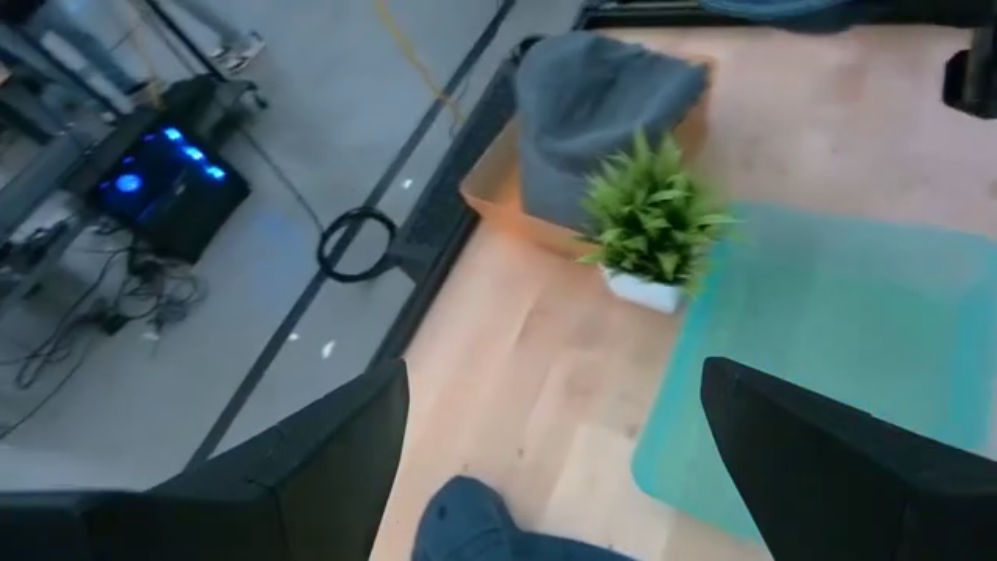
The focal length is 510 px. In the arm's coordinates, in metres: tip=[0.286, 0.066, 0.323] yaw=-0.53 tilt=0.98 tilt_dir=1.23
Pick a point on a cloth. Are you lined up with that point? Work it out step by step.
Cloth: at (603, 91)
Where the gripper would land, going straight down: (641, 554)
Gap right in the picture: about 0.031 m (measured parallel to the ground, though from here the point appears left of the landing spot)
Gap up in the picture: about 0.384 m
Picture right, in the arm's axes = (cos(yaw), sin(yaw)) = (cos(-0.53), sin(-0.53)) = (0.863, -0.506)
Picture up, in the arm's axes = (-sin(yaw), cos(yaw)) = (0.506, 0.863)
Move = gap right * picture right + gap up * picture up = 0.031 * (0.863, -0.506) + 0.384 * (0.506, 0.863) = (0.221, 0.316) m
New position = tip + move = (0.286, 0.066) + (0.221, 0.316) = (0.507, 0.382) m
Distance to move = sqrt(0.221^2 + 0.316^2) = 0.386 m
Lined up (within 0.02 m)? 0.386 >= 0.02, so no
